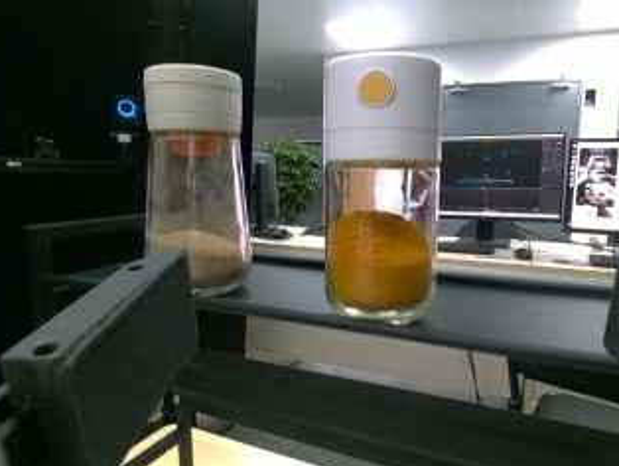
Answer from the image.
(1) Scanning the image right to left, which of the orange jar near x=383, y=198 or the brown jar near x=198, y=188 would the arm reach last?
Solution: the brown jar
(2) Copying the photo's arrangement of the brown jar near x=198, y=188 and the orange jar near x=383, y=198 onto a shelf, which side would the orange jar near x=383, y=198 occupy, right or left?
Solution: right
